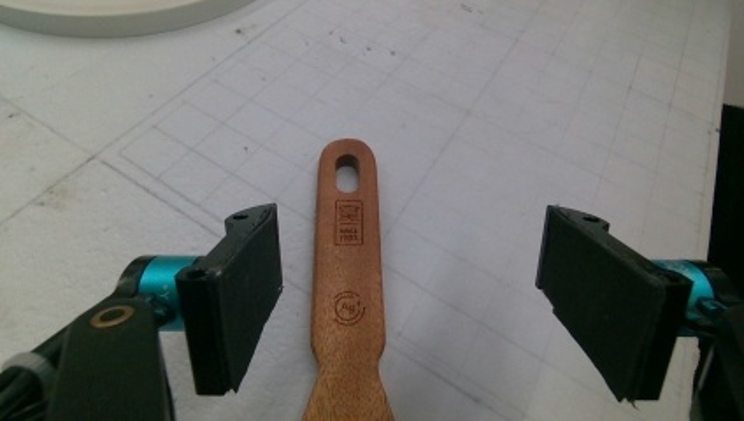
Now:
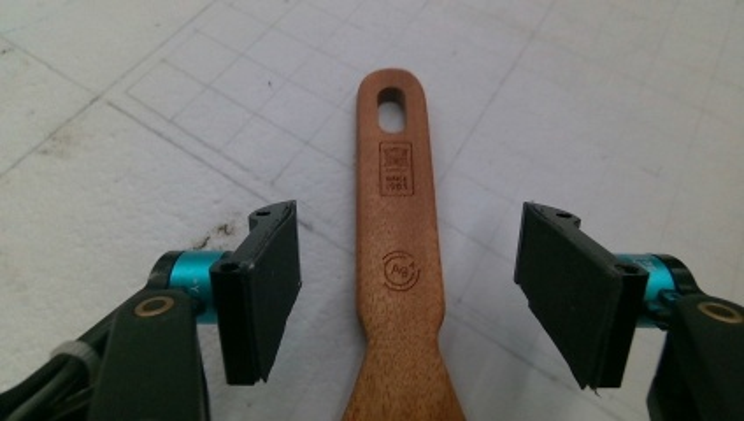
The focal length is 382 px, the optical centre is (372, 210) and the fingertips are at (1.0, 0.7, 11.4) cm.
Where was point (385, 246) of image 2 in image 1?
[337, 287]
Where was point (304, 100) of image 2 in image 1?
[274, 163]
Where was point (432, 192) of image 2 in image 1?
[378, 242]
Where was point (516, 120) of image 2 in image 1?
[452, 182]
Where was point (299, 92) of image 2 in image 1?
[270, 156]
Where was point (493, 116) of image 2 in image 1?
[433, 179]
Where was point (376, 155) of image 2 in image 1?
[332, 211]
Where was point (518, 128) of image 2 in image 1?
[453, 190]
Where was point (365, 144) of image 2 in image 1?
[324, 202]
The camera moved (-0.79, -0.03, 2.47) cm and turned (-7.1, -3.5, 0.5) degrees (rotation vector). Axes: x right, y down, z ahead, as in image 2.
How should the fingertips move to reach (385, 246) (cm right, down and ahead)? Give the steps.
Same point in image 1: (337, 287)
Lens distortion: small
Corrected for the turn = (337, 287) rotated by (7.1, 3.5, -0.5) degrees = (361, 239)
Parallax in x = 361 - 385 = -24 px
Pixels from centre = 361 - 372 = -11 px
Depth = (focal length * move right - pixels from centre * move ahead) / parallax = (382 * (-0.79) - (-11) * 2.47) / (-24) = (-301.78 - (-27.17)) / (-24) = -274.61 / (-24) = 11.4 cm
Right of the camera = (x - centre x) * depth / focal length = (385 - 372) * 11.4 / 382 = 0.4 cm
Down from the camera = (y - centre y) * depth / focal length = (246 - 210) * 11.4 / 382 = 1.1 cm
Offset = (right, down, depth) - fingertips = (0.4, 1.1, 11.4) - (1.0, 0.7, 11.4) = (-0.6, 0.4, 0.0) cm
Would the fingertips close on that exact spot? yes
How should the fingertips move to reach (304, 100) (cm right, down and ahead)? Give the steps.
Same point in image 1: (274, 163)
Lens distortion: small
Corrected for the turn = (274, 163) rotated by (7.1, 3.5, -0.5) degrees = (296, 116)
Parallax in y = 116 - 100 = 16 px
Pixels from centre = 116 - 210 = -94 px
Depth = (focal length * move down - pixels from centre * move ahead) / parallax = (382 * (-0.03) - (-94) * 2.47) / 16 = (-11.46 - (-232.18)) / 16 = 220.72 / 16 = 13.8 cm
Right of the camera = (x - centre x) * depth / focal length = (304 - 372) * 13.8 / 382 = -2.5 cm
Down from the camera = (y - centre y) * depth / focal length = (100 - 210) * 13.8 / 382 = -4.0 cm
Offset = (right, down, depth) - fingertips = (-2.5, -4.0, 13.8) - (1.0, 0.7, 11.4) = (-3.5, -4.7, 2.4) cm
Would the fingertips close on that exact spot? no
